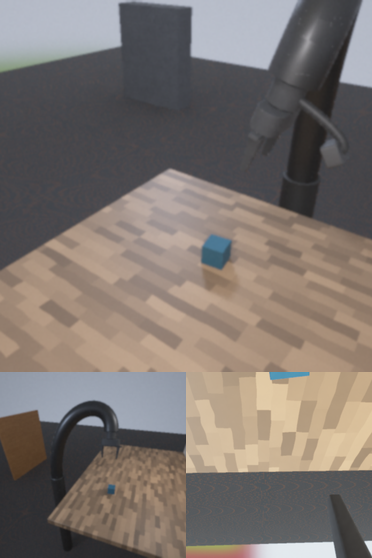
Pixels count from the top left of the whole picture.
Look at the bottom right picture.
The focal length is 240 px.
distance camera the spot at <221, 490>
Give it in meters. 2.417
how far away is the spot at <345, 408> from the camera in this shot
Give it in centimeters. 35.3
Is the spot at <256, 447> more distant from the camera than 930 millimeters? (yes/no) no
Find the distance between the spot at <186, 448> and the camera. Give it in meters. 0.415
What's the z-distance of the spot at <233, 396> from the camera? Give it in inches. 12.6
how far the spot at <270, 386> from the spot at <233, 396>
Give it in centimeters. 5.2
